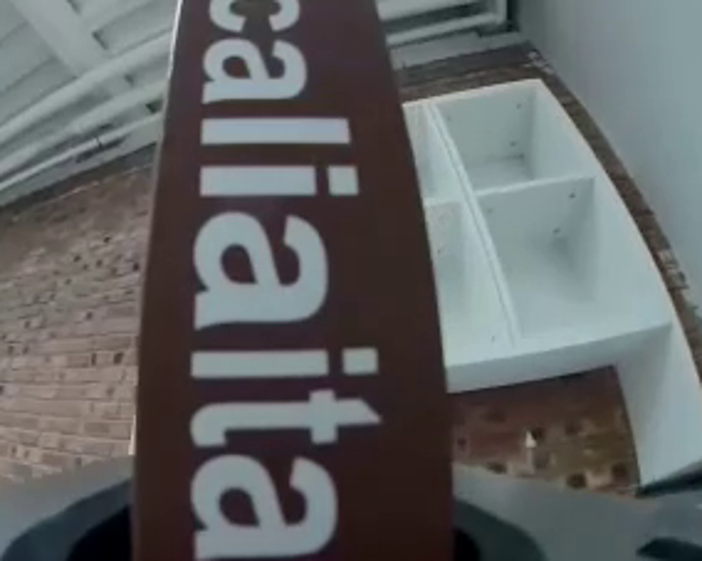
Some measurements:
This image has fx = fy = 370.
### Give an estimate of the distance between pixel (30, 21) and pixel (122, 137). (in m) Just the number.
0.70

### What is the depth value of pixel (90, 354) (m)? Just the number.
1.09

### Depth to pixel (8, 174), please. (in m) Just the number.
1.46

